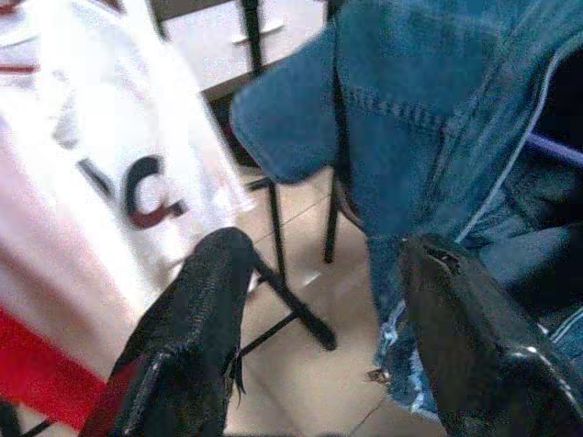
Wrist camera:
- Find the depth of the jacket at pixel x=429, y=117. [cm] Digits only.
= 25.2
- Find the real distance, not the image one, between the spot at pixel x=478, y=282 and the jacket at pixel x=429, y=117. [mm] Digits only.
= 207
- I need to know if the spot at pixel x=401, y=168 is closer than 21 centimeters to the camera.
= No
